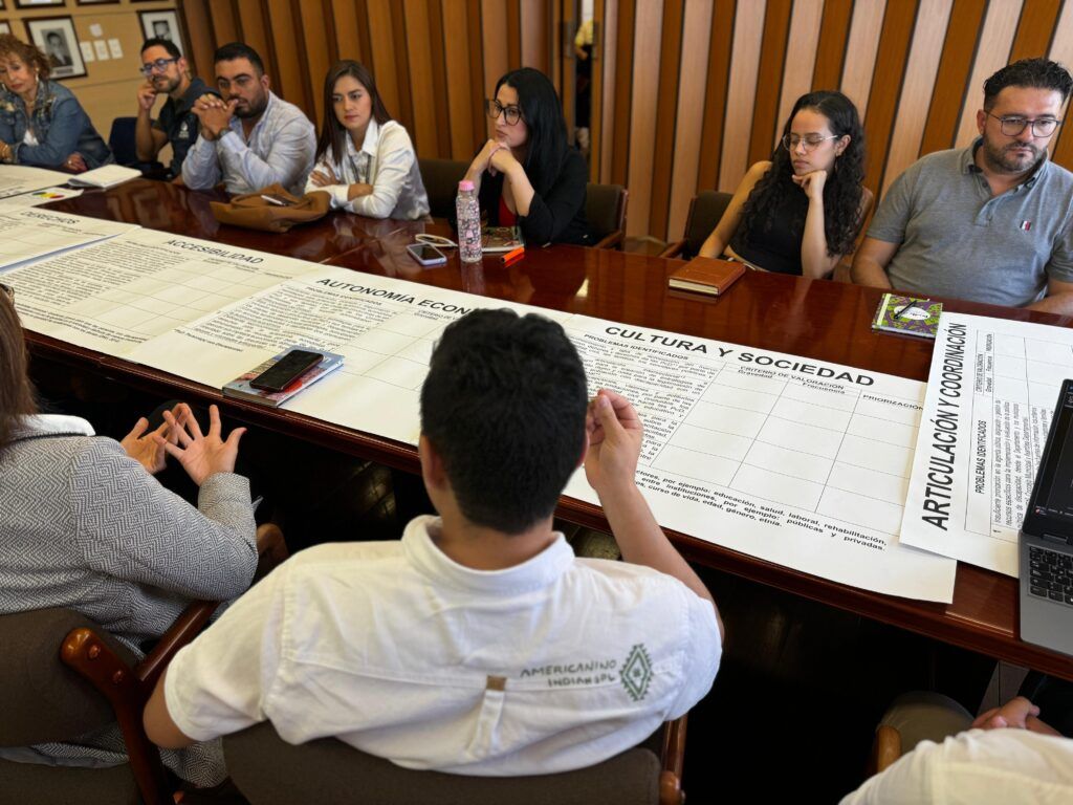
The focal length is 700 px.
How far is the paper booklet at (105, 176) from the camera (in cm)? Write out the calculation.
Edges: (68, 183), (142, 174)
Real size across the view ~ 30.6 cm
Size in the image = sqrt((142 - 68)**2 + (183 - 174)**2) = 75 px
Depth = focal length * real size / size in the image = 700 * 30.6 / 75 = 285.6 cm
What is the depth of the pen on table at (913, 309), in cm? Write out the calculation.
Edges: (893, 307), (934, 309)
Real size across the view ~ 9.5 cm
Size in the image = sqrt((934 - 893)**2 + (309 - 307)**2) = 41 px
Depth = focal length * real size / size in the image = 700 * 9.5 / 41 = 162.2 cm
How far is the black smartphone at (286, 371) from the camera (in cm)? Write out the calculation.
Edges: (250, 385), (323, 356)
Real size across the view ~ 15.6 cm
Size in the image = sqrt((323 - 250)**2 + (385 - 356)**2) = 79 px
Depth = focal length * real size / size in the image = 700 * 15.6 / 79 = 138.2 cm
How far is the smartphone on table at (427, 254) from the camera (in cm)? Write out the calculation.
Edges: (409, 255), (446, 256)
Real size across the view ~ 10.4 cm
Size in the image = sqrt((446 - 409)**2 + (256 - 255)**2) = 37 px
Depth = focal length * real size / size in the image = 700 * 10.4 / 37 = 196.8 cm
